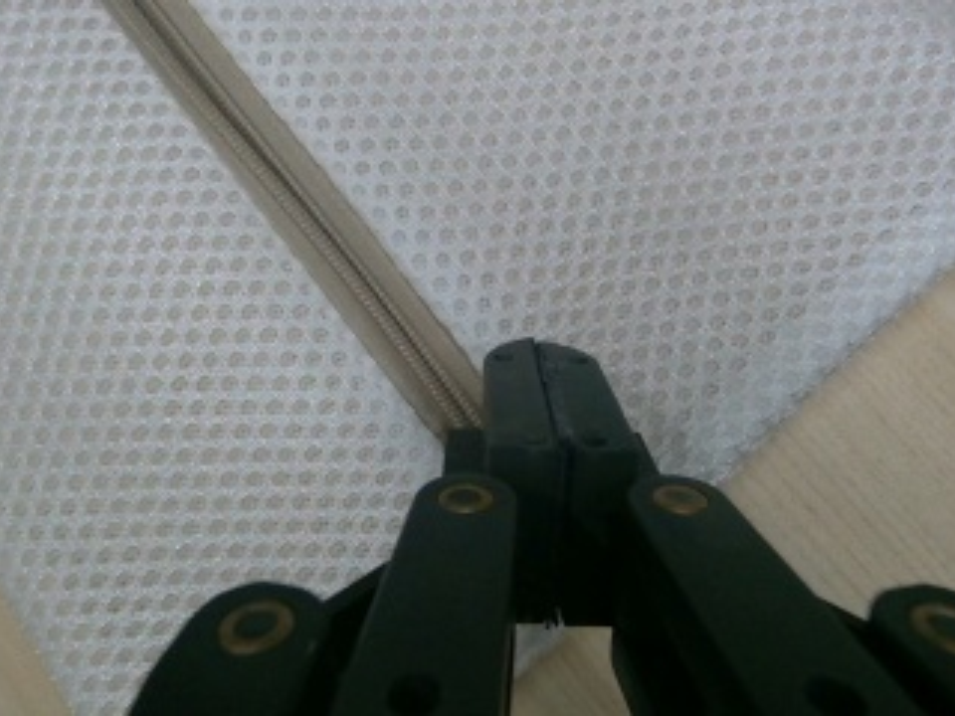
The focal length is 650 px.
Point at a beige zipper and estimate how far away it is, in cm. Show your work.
Position in the image: (311, 216)
Endpoints: (275, 225), (332, 182)
Apparent span = sqrt((332 - 275)^2 + (225 - 182)^2) = 71 px
Physical span: about 1.4 cm
Depth = focal length * physical span / apparent span = 650 * 1.4 / 71 = 12.8 cm
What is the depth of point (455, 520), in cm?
6.4
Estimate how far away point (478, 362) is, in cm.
10.2
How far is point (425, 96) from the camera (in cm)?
12.5
